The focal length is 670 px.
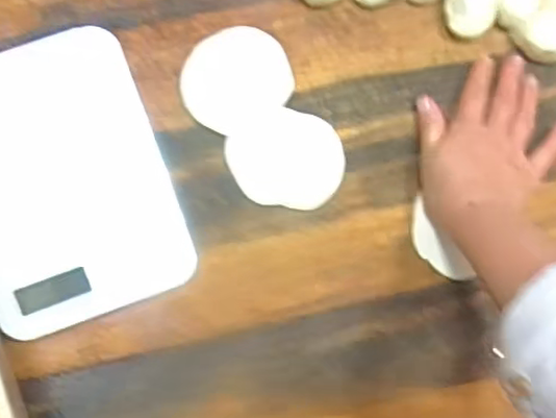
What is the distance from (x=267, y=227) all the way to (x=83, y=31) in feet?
0.67

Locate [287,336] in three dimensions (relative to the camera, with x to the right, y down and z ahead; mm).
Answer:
(8, 101, 529)

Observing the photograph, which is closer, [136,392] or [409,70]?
[136,392]

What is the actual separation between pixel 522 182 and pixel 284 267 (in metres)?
0.20

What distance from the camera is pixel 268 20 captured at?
54.1 cm

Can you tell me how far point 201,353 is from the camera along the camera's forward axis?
1.686 ft

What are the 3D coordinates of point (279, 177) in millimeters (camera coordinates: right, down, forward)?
(1, -25, 530)

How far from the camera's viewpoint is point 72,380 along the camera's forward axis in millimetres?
488

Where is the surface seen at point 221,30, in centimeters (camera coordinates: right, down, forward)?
(-4.5, -14.2, 53.1)

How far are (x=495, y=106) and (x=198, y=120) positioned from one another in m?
0.24

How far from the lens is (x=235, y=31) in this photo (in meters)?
0.53

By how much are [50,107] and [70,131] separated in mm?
22

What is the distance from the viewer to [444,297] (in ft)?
1.78

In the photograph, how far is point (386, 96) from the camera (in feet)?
1.82

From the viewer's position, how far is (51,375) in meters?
0.49

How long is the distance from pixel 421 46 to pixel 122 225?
0.29m

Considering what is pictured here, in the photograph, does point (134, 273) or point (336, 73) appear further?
point (336, 73)

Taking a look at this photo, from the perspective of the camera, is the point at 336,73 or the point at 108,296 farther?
the point at 336,73

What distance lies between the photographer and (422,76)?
55.9cm

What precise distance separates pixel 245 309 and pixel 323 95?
0.601 ft

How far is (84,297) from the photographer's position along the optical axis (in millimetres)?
483
